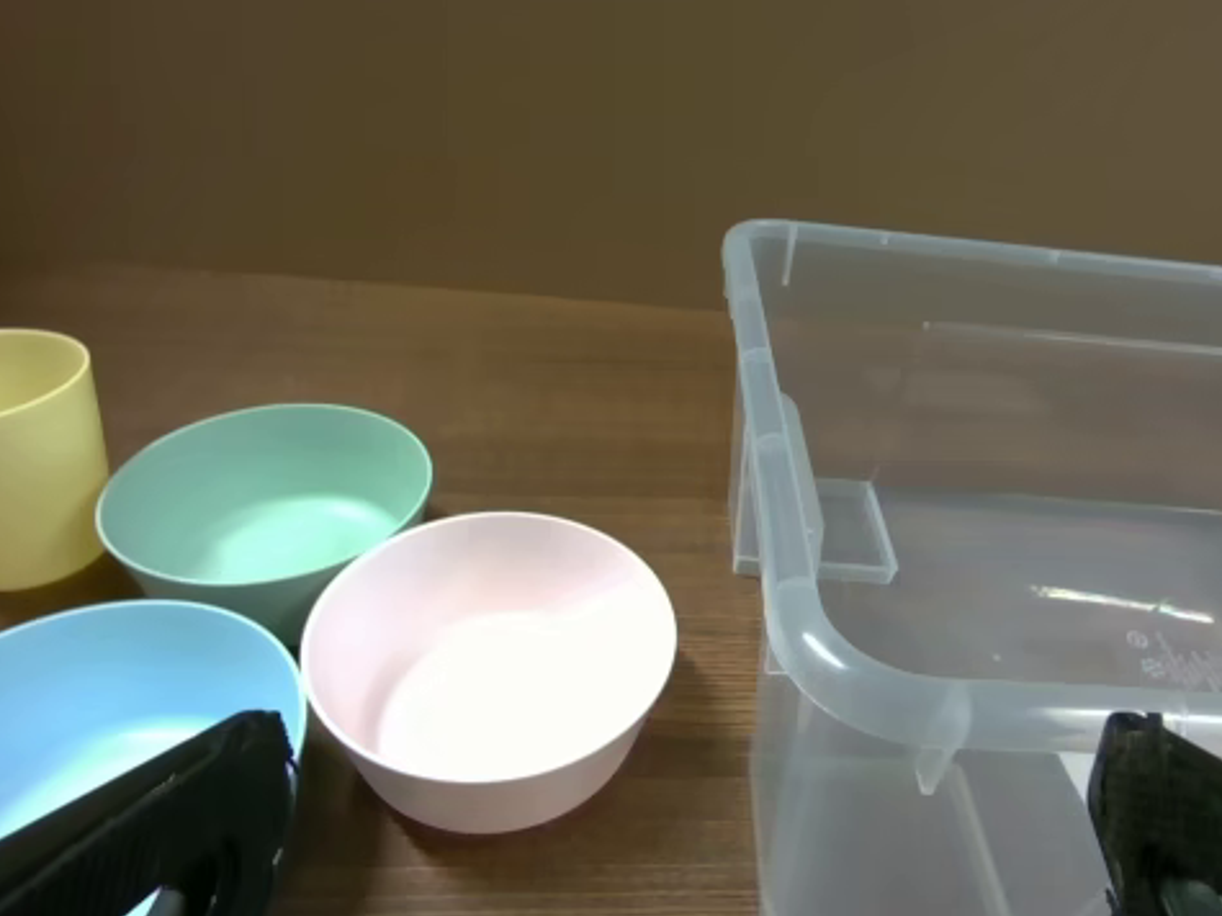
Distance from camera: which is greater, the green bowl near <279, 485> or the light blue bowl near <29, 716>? the green bowl
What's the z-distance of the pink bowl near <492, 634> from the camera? ~32.2 centimeters
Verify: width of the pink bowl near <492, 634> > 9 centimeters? yep
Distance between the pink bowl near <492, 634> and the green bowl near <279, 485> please ~13.4 centimeters
